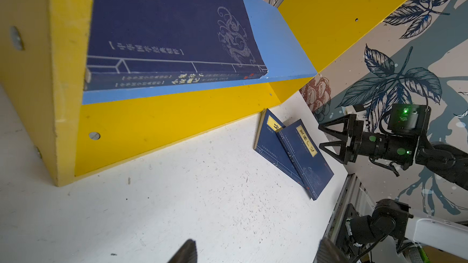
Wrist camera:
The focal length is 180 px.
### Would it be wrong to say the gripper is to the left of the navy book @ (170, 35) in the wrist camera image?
yes

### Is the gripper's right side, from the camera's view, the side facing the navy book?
no

